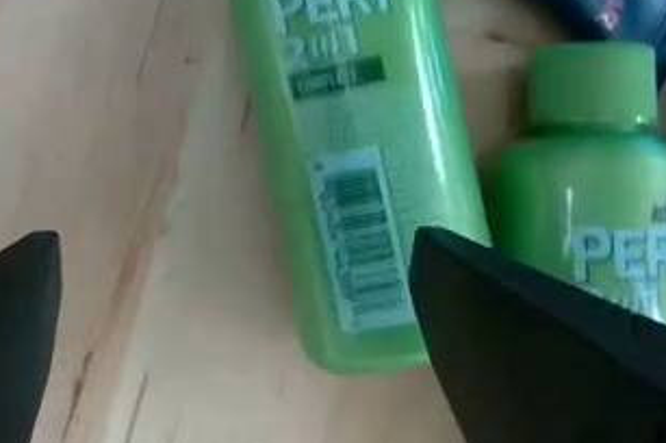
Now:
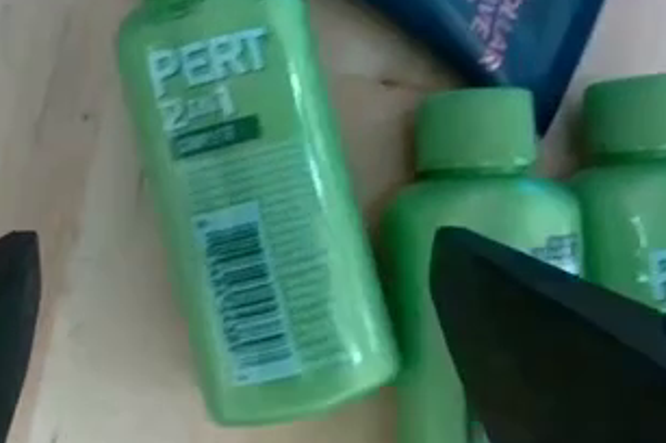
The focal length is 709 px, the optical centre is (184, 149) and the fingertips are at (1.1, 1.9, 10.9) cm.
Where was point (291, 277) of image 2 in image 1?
[407, 224]
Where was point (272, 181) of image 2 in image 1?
[393, 126]
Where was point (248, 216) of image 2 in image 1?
[367, 160]
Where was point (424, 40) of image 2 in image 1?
out of view
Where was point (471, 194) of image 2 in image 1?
[585, 151]
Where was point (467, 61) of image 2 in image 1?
[583, 18]
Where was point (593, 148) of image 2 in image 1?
out of view
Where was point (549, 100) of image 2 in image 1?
out of view
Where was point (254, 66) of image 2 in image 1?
[380, 7]
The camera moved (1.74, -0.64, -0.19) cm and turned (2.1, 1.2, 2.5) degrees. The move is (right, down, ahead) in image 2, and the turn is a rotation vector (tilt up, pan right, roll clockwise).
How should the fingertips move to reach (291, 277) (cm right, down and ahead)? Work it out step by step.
In image 1: (407, 224)
Lens distortion: small
Without the rotation = (407, 224) rotated by (-2.1, -1.2, -2.5) degrees = (395, 240)
Shift in x = 395 - 291 = 104 px
Pixels from centre = 395 - 184 = 211 px
Depth = (focal length * move right - pixels from centre * move ahead) / shift = (709 * 1.74 - 211 * (-0.19)) / 104 = (1233.66 - (-40.09)) / 104 = 1273.75 / 104 = 12.2 cm
Right of the camera = (x - centre x) * depth / focal length = (291 - 184) * 12.2 / 709 = 1.8 cm
Down from the camera = (y - centre y) * depth / focal length = (277 - 149) * 12.2 / 709 = 2.2 cm
Offset = (right, down, depth) - fingertips = (1.8, 2.2, 12.2) - (1.1, 1.9, 10.9) = (0.7, 0.3, 1.3) cm
Between the fingers? maybe
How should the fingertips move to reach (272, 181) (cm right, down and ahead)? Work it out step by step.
In image 1: (393, 126)
Lens distortion: small
Without the rotation = (393, 126) rotated by (-2.1, -1.2, -2.5) degrees = (376, 143)
Shift in x = 376 - 272 = 104 px
Pixels from centre = 376 - 184 = 192 px
Depth = (focal length * move right - pixels from centre * move ahead) / shift = (709 * 1.74 - 192 * (-0.19)) / 104 = (1233.66 - (-36.48)) / 104 = 1270.14 / 104 = 12.2 cm
Right of the camera = (x - centre x) * depth / focal length = (272 - 184) * 12.2 / 709 = 1.5 cm
Down from the camera = (y - centre y) * depth / focal length = (181 - 149) * 12.2 / 709 = 0.6 cm
Offset = (right, down, depth) - fingertips = (1.5, 0.6, 12.2) - (1.1, 1.9, 10.9) = (0.4, -1.3, 1.3) cm
Between the fingers? no
